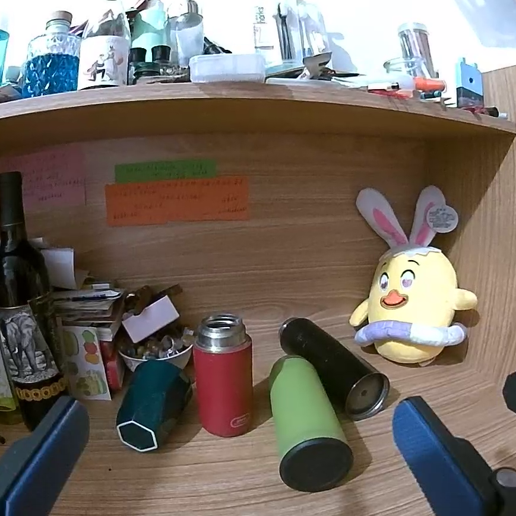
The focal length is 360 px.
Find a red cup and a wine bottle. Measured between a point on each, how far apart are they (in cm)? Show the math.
Red cup: at (224, 377), depth ≈ 35.1 cm
Wine bottle: at (20, 317), depth ≈ 31.7 cm
Gap in the image plane ≈ 21.3 cm
Depth gap = 35.1 - 31.7 = 3.4 cm
Distance = sqrt(gap in the image plane^2 + depth gap^2) = sqrt(21.3^2 + 3.4^2) = 21.6 cm
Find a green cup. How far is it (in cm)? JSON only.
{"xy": [306, 429], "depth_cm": 29.2}
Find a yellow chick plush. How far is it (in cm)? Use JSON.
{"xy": [410, 310], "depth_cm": 46.4}
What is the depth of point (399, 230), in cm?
53.4
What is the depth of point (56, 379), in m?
0.356
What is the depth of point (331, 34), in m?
0.480
